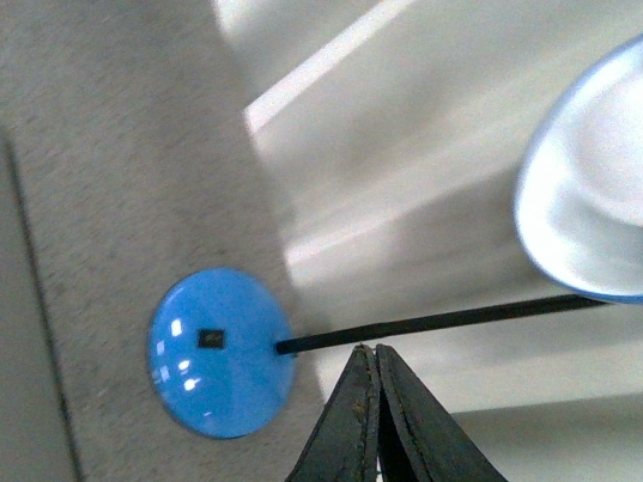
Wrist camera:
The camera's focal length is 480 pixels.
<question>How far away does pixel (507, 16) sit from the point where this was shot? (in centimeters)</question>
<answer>Roughly 35.5 cm from the viewpoint.</answer>
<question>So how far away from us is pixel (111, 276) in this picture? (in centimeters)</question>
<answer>35.4 cm or so.</answer>
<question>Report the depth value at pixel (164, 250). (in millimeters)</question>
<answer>The depth is 396 mm.</answer>
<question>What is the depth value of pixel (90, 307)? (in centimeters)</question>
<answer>I'd estimate 33.4 cm.</answer>
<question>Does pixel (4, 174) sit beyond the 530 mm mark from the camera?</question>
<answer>Nope</answer>
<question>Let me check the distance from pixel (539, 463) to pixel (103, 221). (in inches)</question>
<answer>About 14.6 in, straight-line.</answer>
